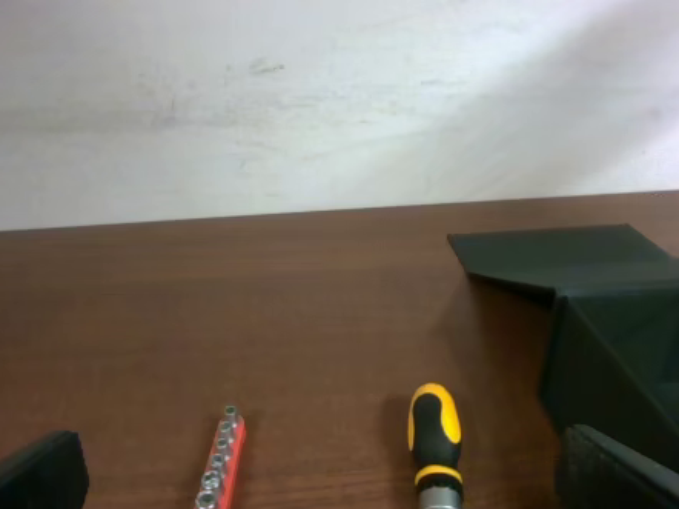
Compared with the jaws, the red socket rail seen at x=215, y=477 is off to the left.
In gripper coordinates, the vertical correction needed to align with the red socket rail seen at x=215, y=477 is 5.6 inches down.
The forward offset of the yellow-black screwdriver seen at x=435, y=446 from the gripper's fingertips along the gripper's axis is 5.3 inches.
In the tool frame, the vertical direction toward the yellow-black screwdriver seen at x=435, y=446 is down.
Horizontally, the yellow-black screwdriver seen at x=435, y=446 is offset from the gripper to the right.
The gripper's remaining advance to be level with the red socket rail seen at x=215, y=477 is 4.8 inches.
